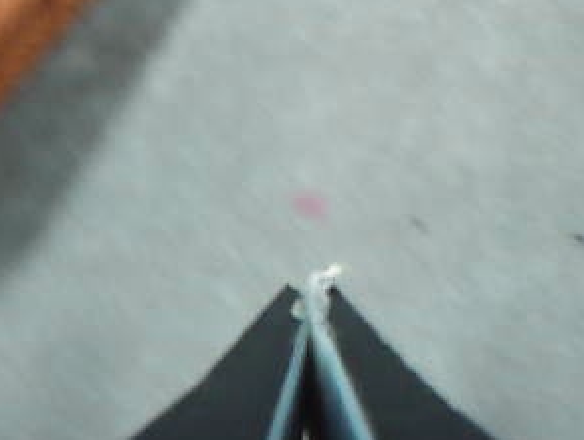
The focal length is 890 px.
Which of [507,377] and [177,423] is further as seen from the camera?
[507,377]

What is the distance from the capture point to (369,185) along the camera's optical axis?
30.6 cm

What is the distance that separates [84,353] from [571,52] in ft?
0.742

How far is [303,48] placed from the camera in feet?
1.189

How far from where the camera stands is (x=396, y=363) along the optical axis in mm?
105

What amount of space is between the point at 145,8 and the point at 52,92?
0.065 metres

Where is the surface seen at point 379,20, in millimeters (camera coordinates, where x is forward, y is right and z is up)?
(376, 37, 86)

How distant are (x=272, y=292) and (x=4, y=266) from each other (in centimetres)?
8.4

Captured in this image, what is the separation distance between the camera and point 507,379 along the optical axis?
0.253 metres

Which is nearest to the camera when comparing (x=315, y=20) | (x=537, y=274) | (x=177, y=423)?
(x=177, y=423)

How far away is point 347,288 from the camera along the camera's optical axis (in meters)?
0.276

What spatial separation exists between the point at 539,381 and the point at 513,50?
0.521ft

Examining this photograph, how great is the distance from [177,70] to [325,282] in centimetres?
12.2

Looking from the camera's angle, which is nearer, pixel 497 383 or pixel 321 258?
pixel 497 383

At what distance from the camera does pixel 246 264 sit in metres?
0.283

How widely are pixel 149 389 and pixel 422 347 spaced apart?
0.255ft

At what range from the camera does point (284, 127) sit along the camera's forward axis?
32.8 cm

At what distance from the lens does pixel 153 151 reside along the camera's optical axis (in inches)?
12.59

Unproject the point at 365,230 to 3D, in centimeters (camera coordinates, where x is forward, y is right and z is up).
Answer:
(29.3, 2.4, -0.4)

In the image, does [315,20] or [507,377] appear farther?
[315,20]

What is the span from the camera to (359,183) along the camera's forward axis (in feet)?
1.008

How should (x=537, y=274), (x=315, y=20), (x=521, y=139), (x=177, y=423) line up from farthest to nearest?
(x=315, y=20), (x=521, y=139), (x=537, y=274), (x=177, y=423)

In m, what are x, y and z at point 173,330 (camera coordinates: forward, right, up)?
(0.266, -0.035, -0.032)
